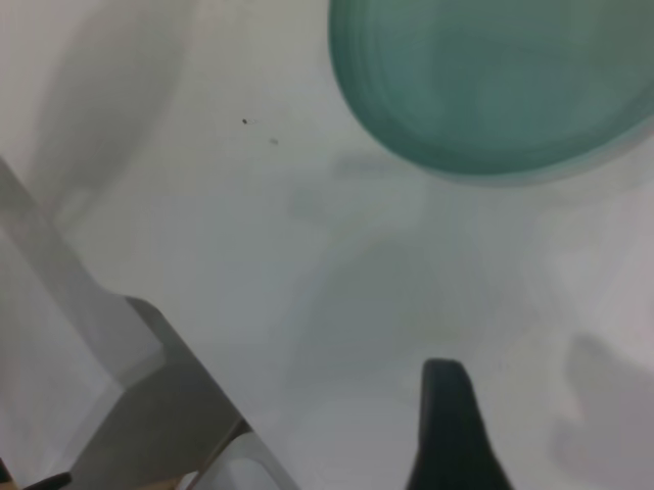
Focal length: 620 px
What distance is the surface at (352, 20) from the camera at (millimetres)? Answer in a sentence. The surface at (352, 20) sits 355 millimetres from the camera.
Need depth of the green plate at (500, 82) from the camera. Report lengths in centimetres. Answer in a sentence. The z-distance from the camera to the green plate at (500, 82) is 32.1 centimetres.
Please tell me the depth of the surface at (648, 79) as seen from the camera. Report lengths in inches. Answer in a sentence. The surface at (648, 79) appears at a camera distance of 11.4 inches.
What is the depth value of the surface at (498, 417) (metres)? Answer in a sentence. The distance between the lens and the surface at (498, 417) is 0.304 metres.
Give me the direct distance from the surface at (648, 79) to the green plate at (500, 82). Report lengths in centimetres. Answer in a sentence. As the crow flies, the surface at (648, 79) to the green plate at (500, 82) is 6.7 centimetres.
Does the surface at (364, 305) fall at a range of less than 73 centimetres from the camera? Yes
